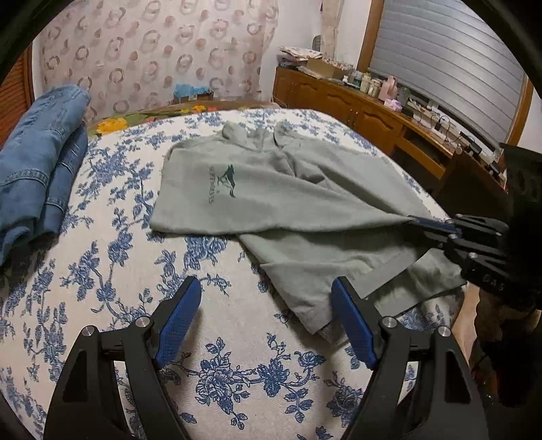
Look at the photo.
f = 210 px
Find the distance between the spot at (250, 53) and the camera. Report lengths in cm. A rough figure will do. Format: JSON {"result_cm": 149}
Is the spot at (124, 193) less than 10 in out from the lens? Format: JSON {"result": true}
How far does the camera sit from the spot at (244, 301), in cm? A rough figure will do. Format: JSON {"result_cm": 14}
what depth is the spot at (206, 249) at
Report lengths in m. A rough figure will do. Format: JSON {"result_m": 0.16}
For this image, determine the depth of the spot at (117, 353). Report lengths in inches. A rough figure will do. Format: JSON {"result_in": 2}
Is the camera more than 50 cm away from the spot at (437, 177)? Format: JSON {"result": true}
